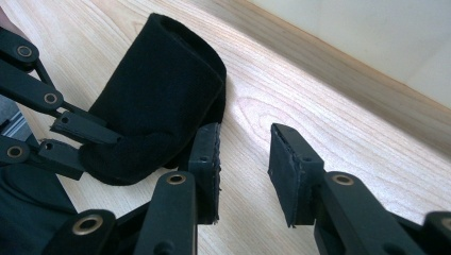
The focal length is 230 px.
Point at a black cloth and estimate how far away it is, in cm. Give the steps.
Pixel: (162, 98)
Edges: (111, 184), (203, 41)
Size in pixels = √((203 - 111)² + (184 - 41)²) = 170 px
Real size ≈ 9.2 cm
Depth = focal length × real size / size in pixels = 230 × 9.2 / 170 = 12.4 cm
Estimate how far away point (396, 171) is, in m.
0.118
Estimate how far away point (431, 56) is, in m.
0.101
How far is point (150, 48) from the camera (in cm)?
12.0
